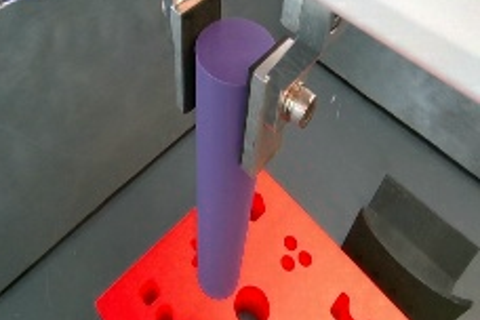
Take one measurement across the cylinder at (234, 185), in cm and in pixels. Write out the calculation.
Real size ≈ 15.2 cm
Opposite edges: (234, 20), (234, 287)
Size in pixels = 287 - 20 = 267 px
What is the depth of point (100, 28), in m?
0.431
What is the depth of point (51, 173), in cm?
40.4
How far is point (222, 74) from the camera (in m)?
0.132
